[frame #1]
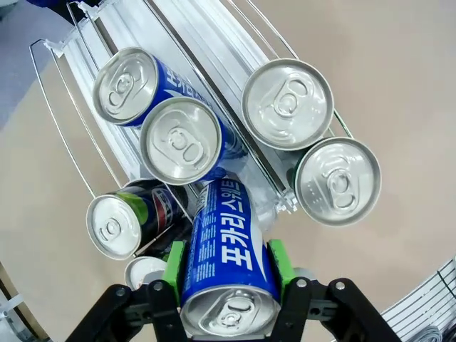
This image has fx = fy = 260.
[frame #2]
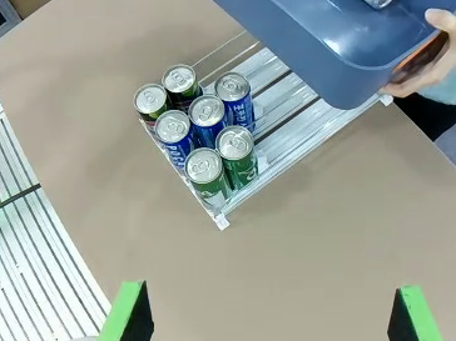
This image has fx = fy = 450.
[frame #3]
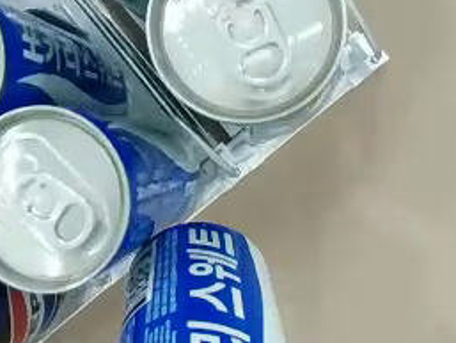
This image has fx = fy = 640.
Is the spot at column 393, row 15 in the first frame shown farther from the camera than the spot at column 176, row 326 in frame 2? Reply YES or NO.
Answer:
NO
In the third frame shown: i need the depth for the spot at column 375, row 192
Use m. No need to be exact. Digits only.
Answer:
0.30
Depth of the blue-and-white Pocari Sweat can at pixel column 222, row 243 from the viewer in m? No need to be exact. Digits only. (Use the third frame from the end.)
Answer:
0.12
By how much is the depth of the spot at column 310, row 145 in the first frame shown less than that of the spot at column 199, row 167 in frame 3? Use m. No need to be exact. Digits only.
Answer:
0.16
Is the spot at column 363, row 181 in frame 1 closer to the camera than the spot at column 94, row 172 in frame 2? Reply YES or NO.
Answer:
YES
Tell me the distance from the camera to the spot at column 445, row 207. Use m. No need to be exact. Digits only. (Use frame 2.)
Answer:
0.68
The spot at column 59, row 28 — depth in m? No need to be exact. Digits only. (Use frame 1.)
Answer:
0.30
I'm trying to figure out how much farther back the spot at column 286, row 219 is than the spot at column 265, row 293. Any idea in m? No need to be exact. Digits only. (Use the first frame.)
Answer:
0.19
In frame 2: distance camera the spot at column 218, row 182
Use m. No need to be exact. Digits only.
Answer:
0.62
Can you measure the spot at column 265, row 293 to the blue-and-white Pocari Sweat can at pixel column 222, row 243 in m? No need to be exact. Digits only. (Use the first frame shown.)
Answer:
0.03
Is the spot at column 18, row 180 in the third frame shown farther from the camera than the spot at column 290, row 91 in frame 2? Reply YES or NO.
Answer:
NO
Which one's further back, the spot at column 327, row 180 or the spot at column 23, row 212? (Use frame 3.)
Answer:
spot at column 327, row 180
